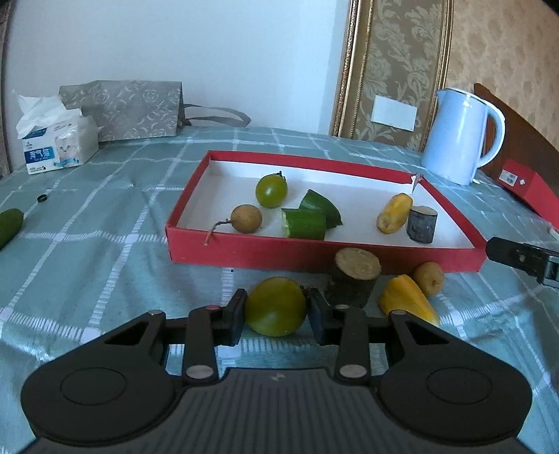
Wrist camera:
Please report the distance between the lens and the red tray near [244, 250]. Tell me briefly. Maybe 18.7 centimeters.
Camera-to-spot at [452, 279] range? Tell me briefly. Approximately 21.8 centimeters.
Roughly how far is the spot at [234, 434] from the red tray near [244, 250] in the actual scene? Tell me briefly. Straight line: 15.0 centimeters.
